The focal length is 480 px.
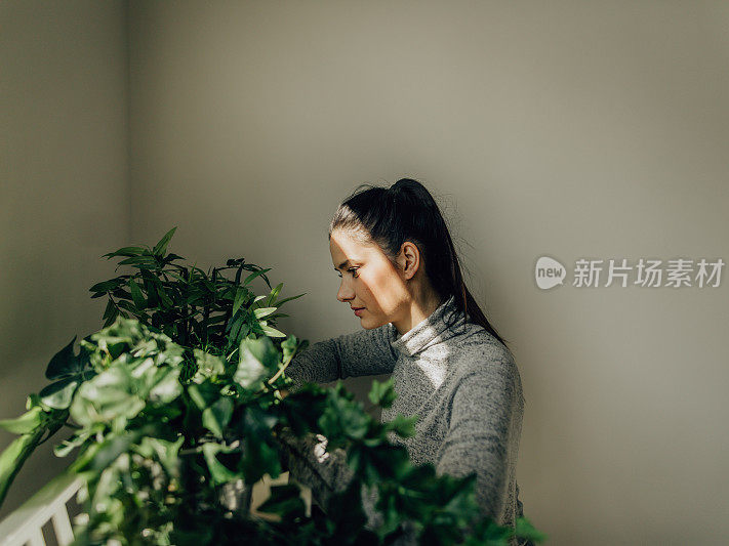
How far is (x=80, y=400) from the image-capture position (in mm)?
622

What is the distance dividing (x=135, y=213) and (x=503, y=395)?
1.20 metres

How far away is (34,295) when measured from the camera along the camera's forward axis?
1.04 m

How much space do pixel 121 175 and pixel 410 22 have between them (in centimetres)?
97

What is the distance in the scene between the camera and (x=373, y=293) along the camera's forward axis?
1.18 meters

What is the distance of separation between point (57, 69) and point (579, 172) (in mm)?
1422

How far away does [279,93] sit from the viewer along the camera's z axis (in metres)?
1.45

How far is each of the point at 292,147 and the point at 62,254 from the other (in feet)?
2.29

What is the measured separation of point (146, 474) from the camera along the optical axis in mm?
624

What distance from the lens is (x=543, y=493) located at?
1632mm

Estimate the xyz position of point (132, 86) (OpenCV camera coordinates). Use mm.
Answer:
(-701, -564, 1442)

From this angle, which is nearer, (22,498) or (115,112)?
(22,498)

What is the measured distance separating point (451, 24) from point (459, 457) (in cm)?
121

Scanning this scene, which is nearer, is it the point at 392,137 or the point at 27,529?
the point at 27,529

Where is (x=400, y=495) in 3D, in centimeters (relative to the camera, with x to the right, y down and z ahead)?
(4, 26, 56)

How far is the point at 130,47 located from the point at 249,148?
46 centimetres

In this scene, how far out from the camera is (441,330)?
1213 millimetres

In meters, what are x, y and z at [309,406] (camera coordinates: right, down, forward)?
(-0.08, 0.19, 0.67)

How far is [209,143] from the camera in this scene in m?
1.47

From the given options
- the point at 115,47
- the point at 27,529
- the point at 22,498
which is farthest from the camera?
the point at 115,47

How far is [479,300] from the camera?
1.56m

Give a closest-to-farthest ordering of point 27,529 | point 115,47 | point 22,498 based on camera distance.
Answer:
point 27,529, point 22,498, point 115,47
